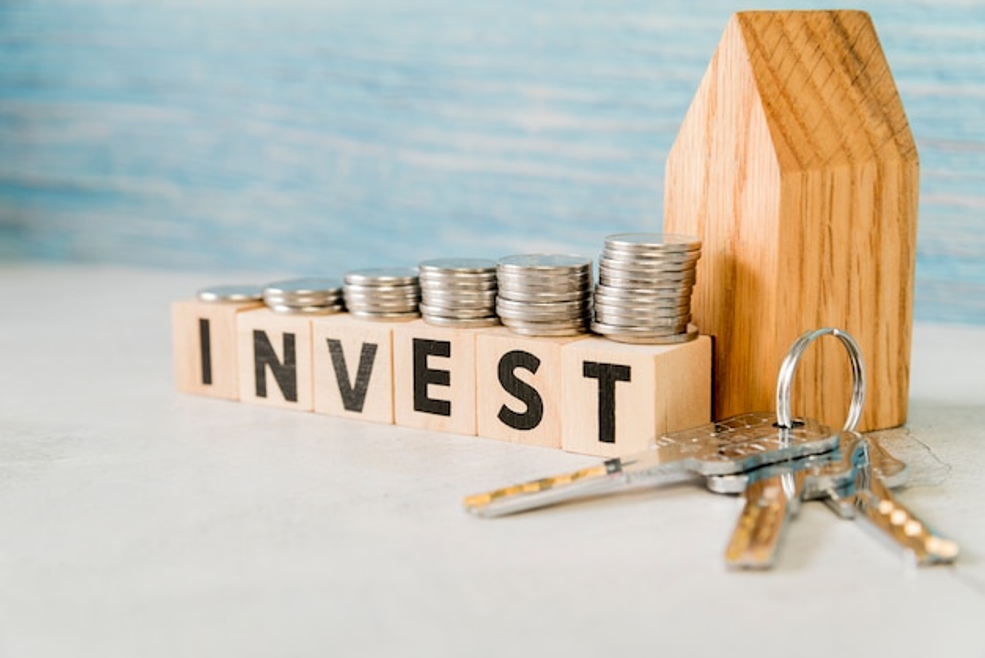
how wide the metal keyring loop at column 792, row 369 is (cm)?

Around 2.2 centimeters, I'd say.

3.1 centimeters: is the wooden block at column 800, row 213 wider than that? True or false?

True.

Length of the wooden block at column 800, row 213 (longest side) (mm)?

Roughly 93 millimeters.

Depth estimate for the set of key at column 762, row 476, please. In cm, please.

I'd say 40.7 centimeters.

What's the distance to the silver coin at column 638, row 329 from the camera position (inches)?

Its depth is about 17.4 inches.

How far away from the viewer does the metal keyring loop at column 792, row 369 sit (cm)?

41.7 centimeters.

